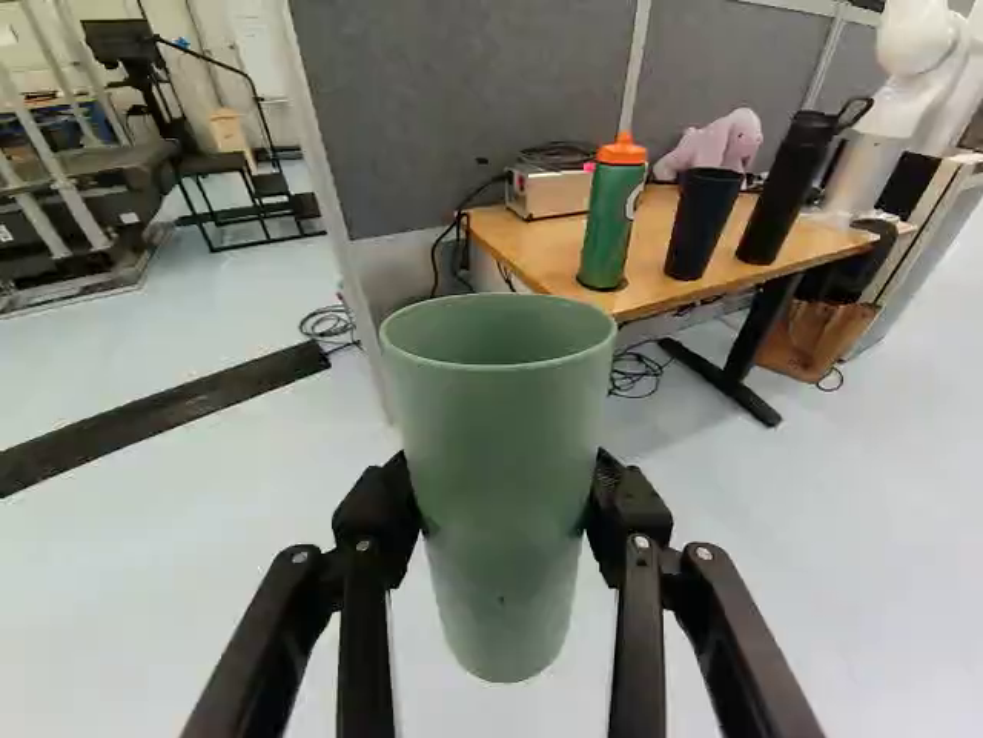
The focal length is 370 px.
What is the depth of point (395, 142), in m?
0.83
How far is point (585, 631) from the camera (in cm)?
79.0
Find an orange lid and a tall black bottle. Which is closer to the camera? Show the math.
Orange lid: at (621, 152), depth ~ 49.0 cm
Tall black bottle: at (788, 183), depth ~ 60.3 cm
Depths: 49.0 < 60.3
Closer to the camera: orange lid
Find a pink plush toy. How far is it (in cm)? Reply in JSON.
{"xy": [716, 145], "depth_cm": 96.9}
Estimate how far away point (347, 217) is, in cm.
87.6
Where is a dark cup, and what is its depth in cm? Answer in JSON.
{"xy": [704, 225], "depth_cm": 57.4}
